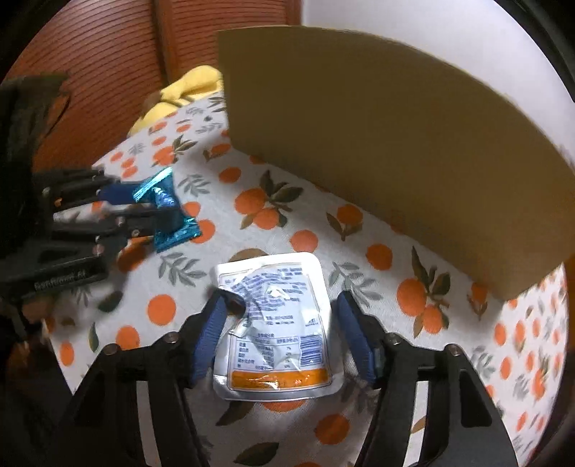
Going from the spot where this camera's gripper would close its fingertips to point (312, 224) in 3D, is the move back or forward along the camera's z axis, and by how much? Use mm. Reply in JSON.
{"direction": "forward", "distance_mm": 27}

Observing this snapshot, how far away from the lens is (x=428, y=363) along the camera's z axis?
0.060 meters

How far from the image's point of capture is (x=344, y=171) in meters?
0.149

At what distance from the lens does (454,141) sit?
8.0 centimetres

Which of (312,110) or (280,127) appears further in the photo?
(280,127)

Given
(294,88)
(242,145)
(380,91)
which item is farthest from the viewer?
(242,145)

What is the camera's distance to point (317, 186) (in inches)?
6.98

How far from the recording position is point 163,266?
0.136 meters

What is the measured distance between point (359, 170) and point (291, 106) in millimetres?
64

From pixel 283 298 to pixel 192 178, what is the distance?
0.139m

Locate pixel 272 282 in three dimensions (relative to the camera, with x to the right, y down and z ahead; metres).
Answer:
(-0.005, 0.025, 0.122)

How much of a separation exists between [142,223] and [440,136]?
0.179m

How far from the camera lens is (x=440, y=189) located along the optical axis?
10.6 centimetres

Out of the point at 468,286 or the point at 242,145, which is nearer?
the point at 468,286

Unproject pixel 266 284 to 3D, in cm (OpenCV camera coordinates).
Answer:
(-0.9, 2.6, 12.1)

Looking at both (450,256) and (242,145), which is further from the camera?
(242,145)

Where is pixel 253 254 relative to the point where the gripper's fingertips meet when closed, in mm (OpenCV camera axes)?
(-20, -26, 13)

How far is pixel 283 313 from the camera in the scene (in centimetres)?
11.2

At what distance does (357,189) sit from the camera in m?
0.153

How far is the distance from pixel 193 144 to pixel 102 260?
0.595 ft

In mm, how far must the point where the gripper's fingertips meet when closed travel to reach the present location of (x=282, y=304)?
14

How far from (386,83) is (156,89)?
0.814 metres

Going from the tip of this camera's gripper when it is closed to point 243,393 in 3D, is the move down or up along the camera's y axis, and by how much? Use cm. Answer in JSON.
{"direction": "down", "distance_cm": 4.2}

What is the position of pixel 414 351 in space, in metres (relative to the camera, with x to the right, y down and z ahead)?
(0.049, 0.042, 0.064)

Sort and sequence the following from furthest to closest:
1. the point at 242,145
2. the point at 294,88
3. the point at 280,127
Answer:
the point at 242,145 → the point at 280,127 → the point at 294,88

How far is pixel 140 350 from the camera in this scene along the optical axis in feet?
0.216

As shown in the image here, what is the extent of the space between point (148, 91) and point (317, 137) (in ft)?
2.499
